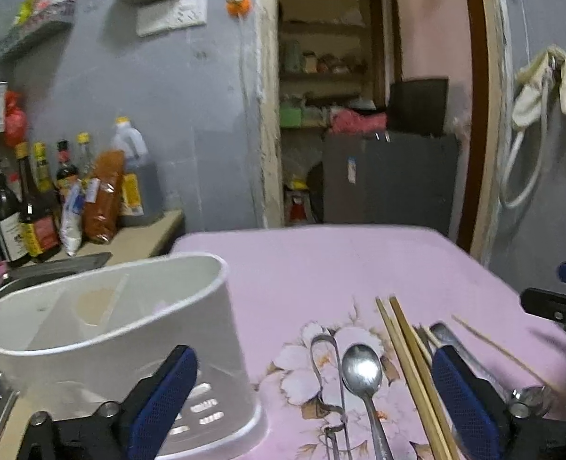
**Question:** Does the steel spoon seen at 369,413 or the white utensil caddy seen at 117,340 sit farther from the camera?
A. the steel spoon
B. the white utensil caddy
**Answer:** A

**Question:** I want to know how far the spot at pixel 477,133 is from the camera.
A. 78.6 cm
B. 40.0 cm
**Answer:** A

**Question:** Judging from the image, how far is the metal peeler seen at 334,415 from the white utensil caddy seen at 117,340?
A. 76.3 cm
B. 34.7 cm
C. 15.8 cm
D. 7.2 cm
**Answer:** C

